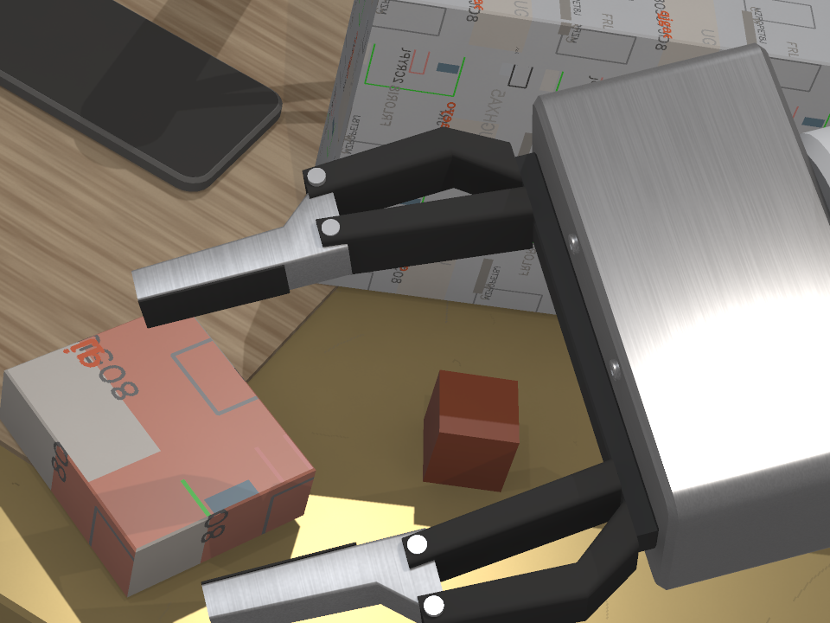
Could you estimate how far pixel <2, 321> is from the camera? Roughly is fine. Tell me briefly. Around 85 centimeters.
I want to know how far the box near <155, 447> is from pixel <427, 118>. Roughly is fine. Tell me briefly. The distance is about 16 centimeters.
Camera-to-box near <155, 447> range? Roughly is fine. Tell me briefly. Roughly 79 centimeters from the viewpoint.
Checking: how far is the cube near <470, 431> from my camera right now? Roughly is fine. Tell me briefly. Roughly 82 centimeters.
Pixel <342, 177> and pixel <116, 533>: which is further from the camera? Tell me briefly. It's pixel <116, 533>.
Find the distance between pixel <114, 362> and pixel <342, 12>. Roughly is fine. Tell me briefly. Straight line: 27 centimeters.
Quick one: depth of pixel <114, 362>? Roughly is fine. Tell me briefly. It's 81 centimeters away.
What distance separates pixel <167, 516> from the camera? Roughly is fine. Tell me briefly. I'd say 77 centimeters.
